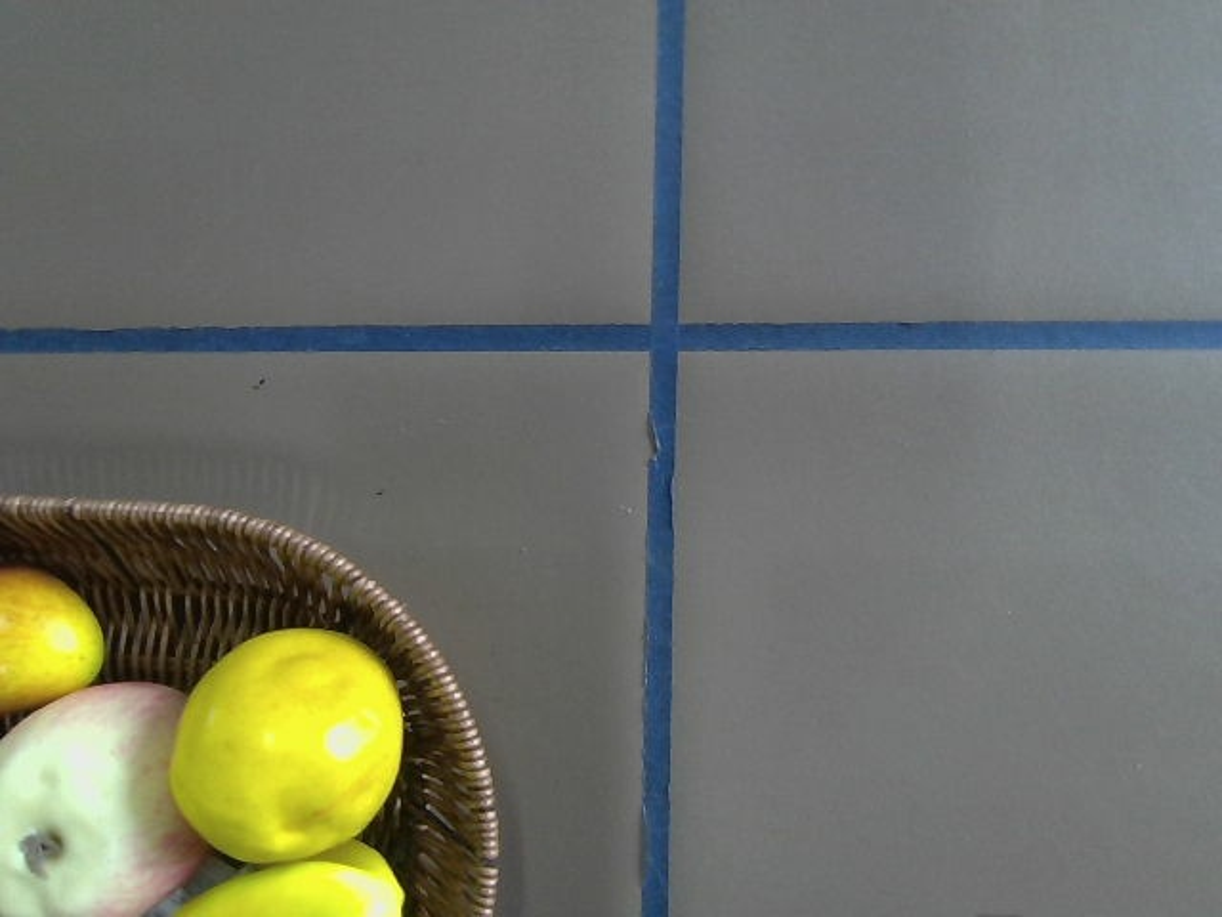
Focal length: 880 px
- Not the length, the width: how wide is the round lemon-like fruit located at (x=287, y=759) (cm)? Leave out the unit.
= 6.8
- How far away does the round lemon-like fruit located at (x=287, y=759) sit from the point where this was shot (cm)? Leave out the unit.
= 26.9
